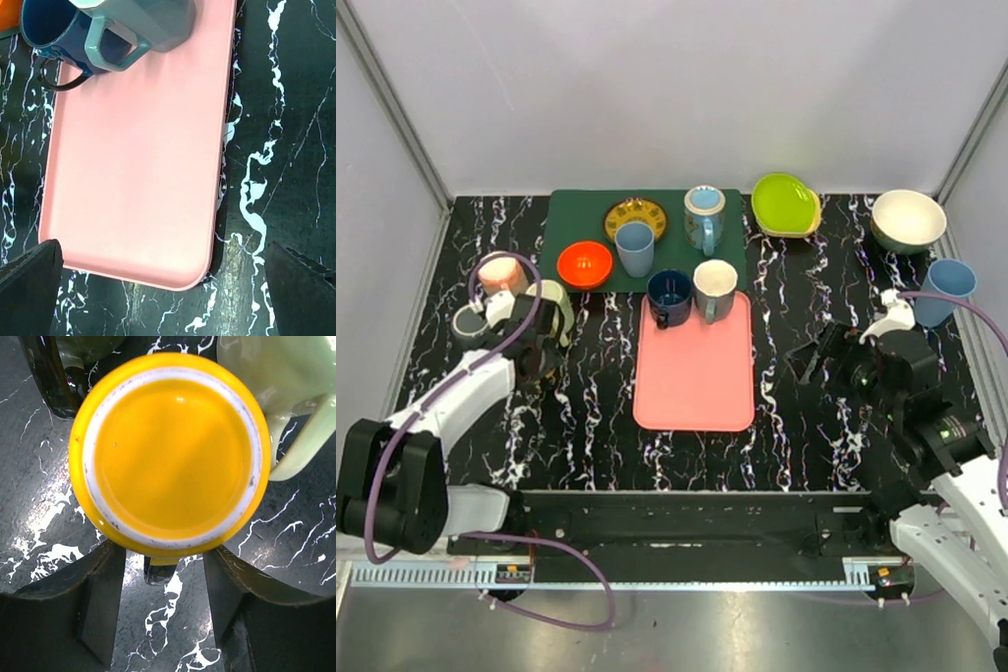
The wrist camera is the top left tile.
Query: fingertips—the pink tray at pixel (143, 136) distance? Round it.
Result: 26 centimeters
